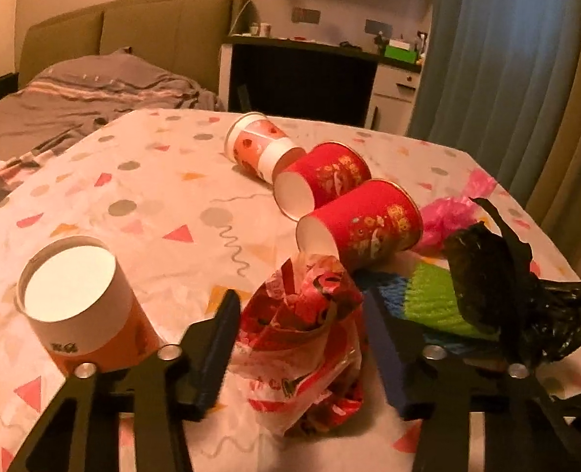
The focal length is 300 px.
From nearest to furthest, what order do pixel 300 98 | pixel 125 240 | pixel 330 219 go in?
1. pixel 330 219
2. pixel 125 240
3. pixel 300 98

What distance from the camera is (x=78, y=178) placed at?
1.020 ft

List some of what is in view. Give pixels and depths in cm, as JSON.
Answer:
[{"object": "party tablecloth", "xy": [150, 205], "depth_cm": 28.2}, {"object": "crumpled red wrapper", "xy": [301, 342], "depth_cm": 12.4}, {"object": "pink bag", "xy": [448, 220], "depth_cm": 24.6}]

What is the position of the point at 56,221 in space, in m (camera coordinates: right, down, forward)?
(-0.244, -0.012, 0.241)

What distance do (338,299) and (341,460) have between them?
9.1 centimetres

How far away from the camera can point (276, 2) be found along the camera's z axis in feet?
4.56

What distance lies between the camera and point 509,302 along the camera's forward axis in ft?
0.39

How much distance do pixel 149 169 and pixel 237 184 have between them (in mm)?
121

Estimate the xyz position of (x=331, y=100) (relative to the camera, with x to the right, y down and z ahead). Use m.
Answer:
(0.200, -0.673, 1.370)

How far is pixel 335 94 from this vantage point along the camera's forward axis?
4.405ft

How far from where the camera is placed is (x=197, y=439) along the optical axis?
0.12 m

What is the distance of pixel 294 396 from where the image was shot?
0.412 feet

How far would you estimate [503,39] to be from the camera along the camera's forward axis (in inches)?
20.84

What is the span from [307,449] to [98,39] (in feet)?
7.06

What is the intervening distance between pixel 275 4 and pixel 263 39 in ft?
1.95

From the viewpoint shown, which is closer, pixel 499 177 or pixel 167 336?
pixel 167 336

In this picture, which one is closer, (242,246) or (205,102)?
(242,246)

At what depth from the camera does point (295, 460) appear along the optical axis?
0.12 m
